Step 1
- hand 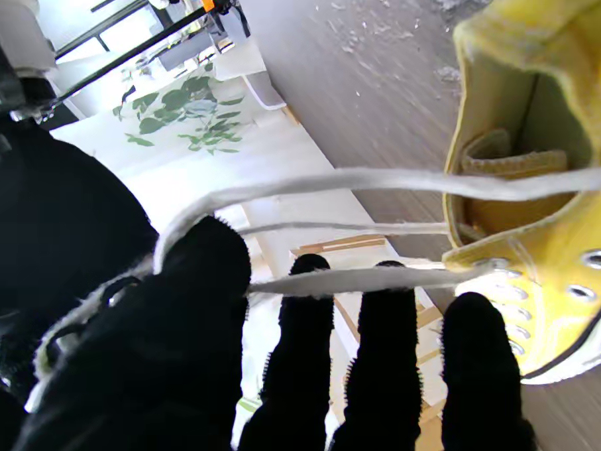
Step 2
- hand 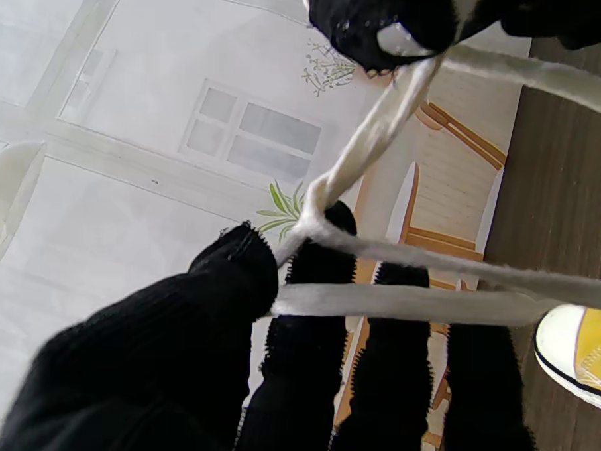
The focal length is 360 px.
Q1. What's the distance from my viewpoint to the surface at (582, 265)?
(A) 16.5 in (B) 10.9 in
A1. B

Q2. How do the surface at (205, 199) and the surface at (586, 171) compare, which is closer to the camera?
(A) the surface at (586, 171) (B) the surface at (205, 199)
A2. A

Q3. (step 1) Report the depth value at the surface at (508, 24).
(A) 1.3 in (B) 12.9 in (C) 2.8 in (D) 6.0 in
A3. C

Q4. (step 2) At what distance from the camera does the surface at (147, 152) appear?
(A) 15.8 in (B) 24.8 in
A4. A

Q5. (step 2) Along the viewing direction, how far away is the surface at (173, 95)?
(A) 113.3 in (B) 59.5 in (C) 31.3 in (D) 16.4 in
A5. D

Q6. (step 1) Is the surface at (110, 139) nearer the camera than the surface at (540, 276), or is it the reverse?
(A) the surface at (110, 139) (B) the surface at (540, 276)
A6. B

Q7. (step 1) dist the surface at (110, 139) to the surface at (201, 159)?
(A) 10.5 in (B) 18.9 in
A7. A

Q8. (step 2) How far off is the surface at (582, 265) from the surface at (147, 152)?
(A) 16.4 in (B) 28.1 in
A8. A

